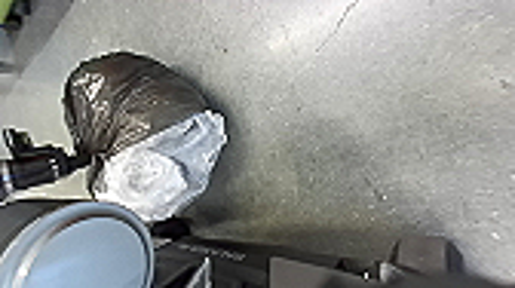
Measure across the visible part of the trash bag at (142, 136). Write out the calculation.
True size ≈ 28.6 cm
Edge pixels: (65, 101), (209, 168)
Size in pixels = √((209 - 65)² + (168 - 101)²) = 159 px
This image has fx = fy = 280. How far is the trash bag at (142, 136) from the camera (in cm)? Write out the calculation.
Depth = focal length × true size / size in pixels = 280 × 28.6 / 159 = 50.4 cm
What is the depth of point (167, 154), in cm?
47.6
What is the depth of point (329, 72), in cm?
46.0
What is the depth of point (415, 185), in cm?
40.7
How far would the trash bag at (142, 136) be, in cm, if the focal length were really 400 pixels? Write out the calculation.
Depth = focal length × true size / size in pixels = 400 × 28.6 / 159 = 71.9 cm
